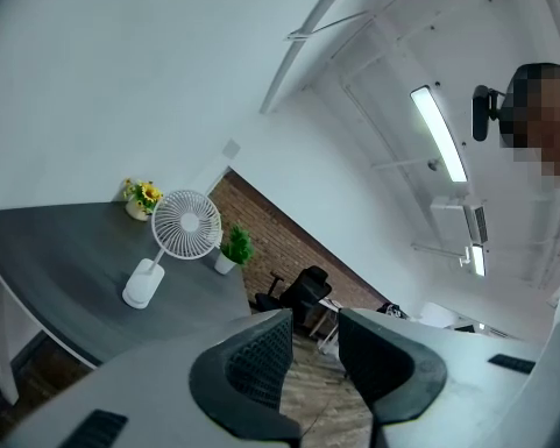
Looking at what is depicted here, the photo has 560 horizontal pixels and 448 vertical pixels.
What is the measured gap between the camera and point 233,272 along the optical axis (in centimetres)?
115.0

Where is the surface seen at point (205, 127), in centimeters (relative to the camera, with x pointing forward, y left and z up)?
(117.1, 54.9, 67.9)

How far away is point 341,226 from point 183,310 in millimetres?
2755

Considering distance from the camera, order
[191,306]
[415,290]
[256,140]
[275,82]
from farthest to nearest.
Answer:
1. [415,290]
2. [256,140]
3. [275,82]
4. [191,306]

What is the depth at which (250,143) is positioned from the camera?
2350mm

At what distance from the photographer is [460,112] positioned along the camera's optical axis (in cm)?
123.0

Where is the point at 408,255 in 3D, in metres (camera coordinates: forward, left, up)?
(3.504, -3.044, -0.769)

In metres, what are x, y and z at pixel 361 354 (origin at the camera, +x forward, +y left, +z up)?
(0.069, -0.037, -0.065)

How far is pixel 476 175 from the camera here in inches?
61.60

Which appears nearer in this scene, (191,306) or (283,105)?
(191,306)

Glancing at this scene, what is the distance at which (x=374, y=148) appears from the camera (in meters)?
2.614

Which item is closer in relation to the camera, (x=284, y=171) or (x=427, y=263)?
(x=284, y=171)

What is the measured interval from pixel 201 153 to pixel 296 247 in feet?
6.140

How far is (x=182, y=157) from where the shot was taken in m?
1.236

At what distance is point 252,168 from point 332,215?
146.7cm

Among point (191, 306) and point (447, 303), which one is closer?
point (191, 306)

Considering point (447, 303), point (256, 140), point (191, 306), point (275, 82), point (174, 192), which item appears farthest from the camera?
point (447, 303)

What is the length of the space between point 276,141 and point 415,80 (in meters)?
1.995

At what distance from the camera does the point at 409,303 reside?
378.1 centimetres

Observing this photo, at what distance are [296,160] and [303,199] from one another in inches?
23.86

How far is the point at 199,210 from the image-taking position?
15.56 inches

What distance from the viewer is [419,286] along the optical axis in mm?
3846

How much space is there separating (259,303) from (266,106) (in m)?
2.273
